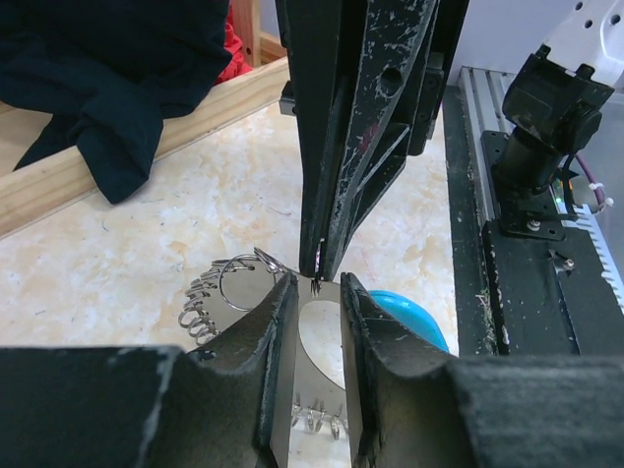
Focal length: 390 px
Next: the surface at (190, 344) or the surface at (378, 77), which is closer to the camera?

surface at (378, 77)

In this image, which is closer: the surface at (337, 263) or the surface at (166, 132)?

surface at (337, 263)

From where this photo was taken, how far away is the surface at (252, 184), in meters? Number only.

0.454

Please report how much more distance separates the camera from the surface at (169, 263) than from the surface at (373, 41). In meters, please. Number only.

0.255

